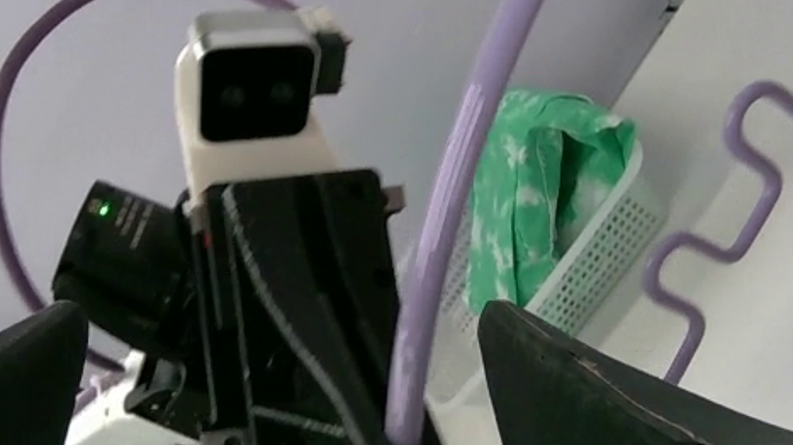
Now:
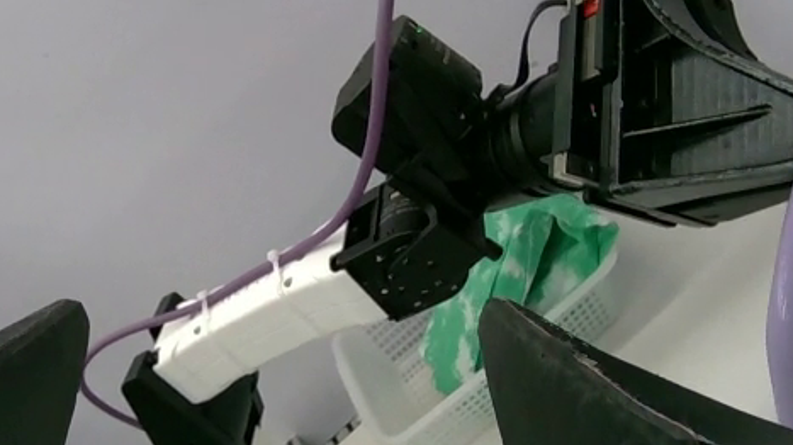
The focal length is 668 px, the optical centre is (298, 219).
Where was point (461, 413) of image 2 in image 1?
hidden
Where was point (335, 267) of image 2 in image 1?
moved
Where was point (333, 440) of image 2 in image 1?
hidden
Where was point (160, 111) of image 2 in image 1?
[127, 127]
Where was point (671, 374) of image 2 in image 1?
[737, 270]
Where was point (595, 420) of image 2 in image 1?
on the gripper
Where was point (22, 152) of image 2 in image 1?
[7, 208]
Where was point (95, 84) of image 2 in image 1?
[54, 120]
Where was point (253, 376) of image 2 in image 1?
hidden
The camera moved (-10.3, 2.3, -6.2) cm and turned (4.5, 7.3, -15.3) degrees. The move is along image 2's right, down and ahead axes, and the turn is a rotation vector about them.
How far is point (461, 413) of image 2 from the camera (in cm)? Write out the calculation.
Same point in image 1: hidden, so can't triangulate
Depth by eye ≈ 75.1 cm
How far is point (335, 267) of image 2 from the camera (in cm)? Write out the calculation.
Same point in image 1: it moved, so can't triangulate
Depth by eye ≈ 40.7 cm
